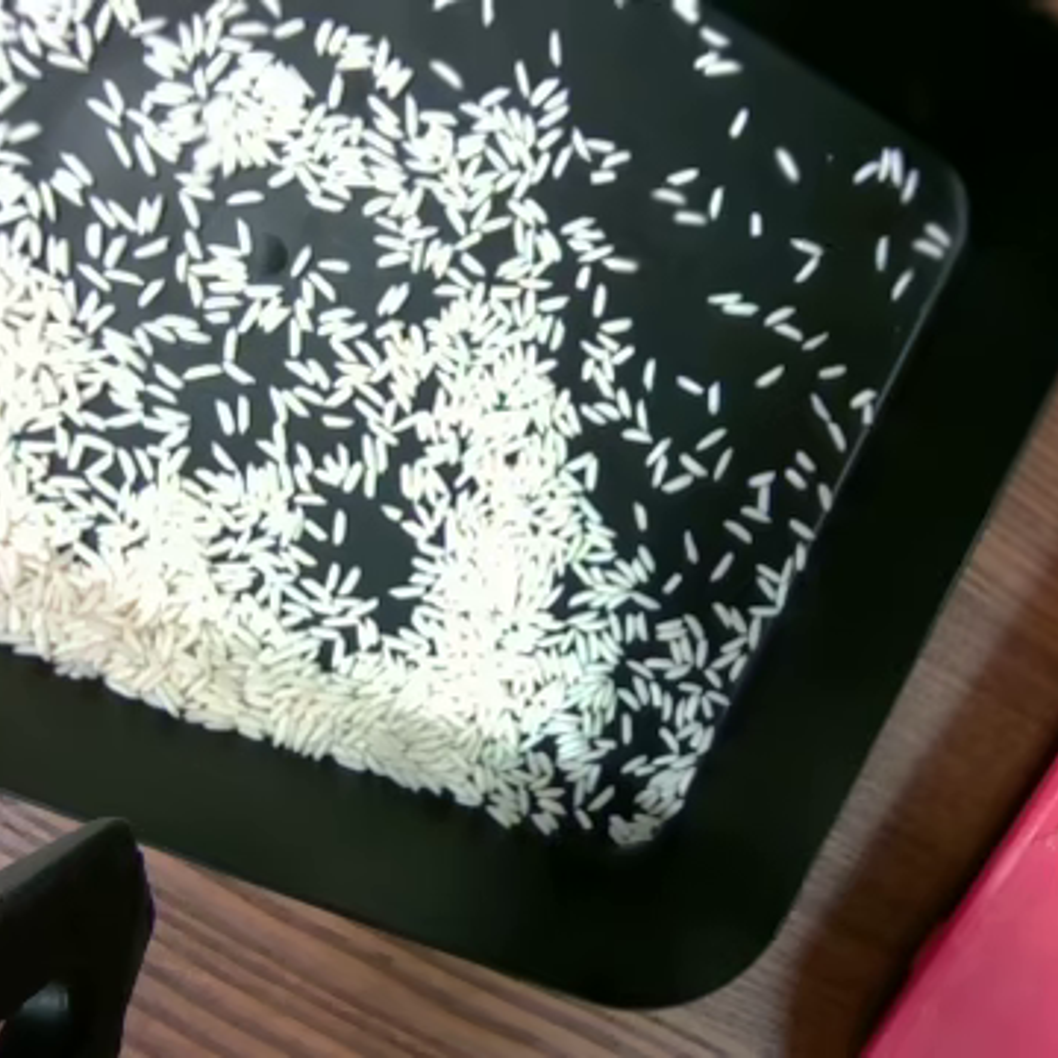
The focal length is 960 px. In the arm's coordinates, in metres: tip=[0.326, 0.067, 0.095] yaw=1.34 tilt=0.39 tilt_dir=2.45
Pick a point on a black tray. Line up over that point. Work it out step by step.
Black tray: pixel (630, 927)
Going straight down, the gripper lands at: (520, 644)
Error right in the picture ≈ 0.021 m
Error up in the picture ≈ -0.055 m
Picture right, in the arm's axes = (cos(yaw), sin(yaw)) = (cos(1.34), sin(1.34)) = (0.229, 0.973)
Picture up, in the arm's axes = (-sin(yaw), cos(yaw)) = (-0.973, 0.229)
Move = error right × picture right + error up × picture up = 0.021 × (0.229, 0.973) + (-0.055) × (-0.973, 0.229) = (0.058, 0.008) m
Target = tip + move = (0.326, 0.067) + (0.058, 0.008) = (0.384, 0.075) m
Length of the move = √(0.058² + 0.008²) = 0.059 m
Lined up before moving (within 0.02 m)? 0.059 ≥ 0.02, so no
